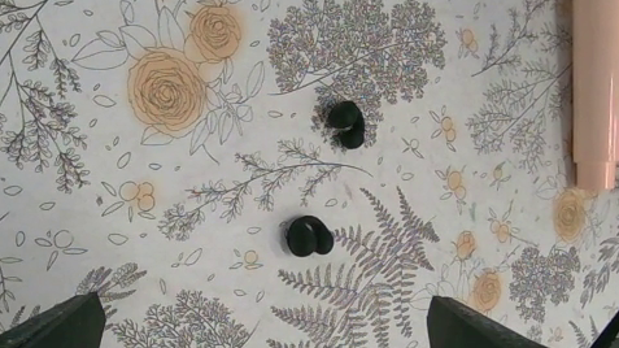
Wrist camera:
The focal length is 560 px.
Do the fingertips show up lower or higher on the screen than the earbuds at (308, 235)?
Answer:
lower
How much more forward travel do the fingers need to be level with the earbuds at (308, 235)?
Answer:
11.3 centimeters
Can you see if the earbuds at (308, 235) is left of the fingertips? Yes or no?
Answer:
no
